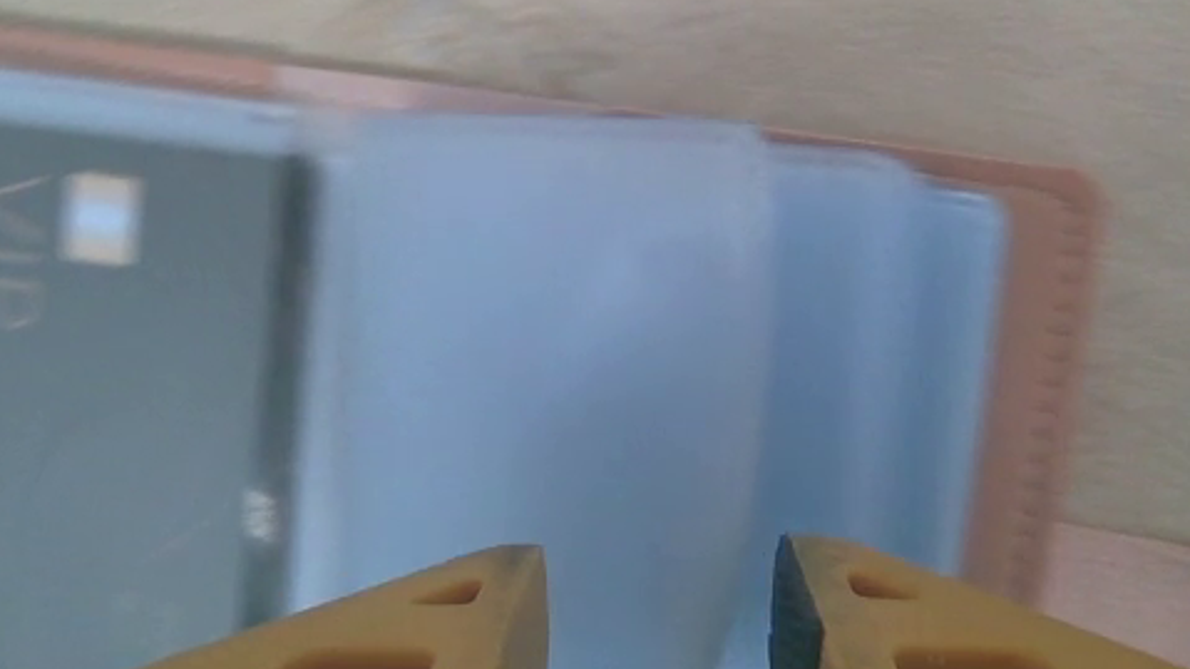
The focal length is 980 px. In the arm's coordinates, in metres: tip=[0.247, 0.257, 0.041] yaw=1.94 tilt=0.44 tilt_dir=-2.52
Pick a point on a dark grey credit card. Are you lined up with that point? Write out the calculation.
Dark grey credit card: at (83, 414)
Where the gripper would land: (686, 523)
Gap right in the picture ≈ -0.078 m
Gap up in the picture ≈ 0.010 m
Picture right, in the arm's axes = (cos(yaw), sin(yaw)) = (cos(1.94), sin(1.94)) = (-0.361, 0.933)
Picture up, in the arm's axes = (-sin(yaw), cos(yaw)) = (-0.933, -0.361)
Move = gap right × picture right + gap up × picture up = -0.078 × (-0.361, 0.933) + 0.010 × (-0.933, -0.361) = (0.019, -0.076) m
New position = tip + move = (0.247, 0.257) + (0.019, -0.076) = (0.266, 0.181) m
Length of the move = √(0.019² + (-0.076)²) = 0.078 m
Lined up (within 0.02 m)? 0.078 ≥ 0.02, so no
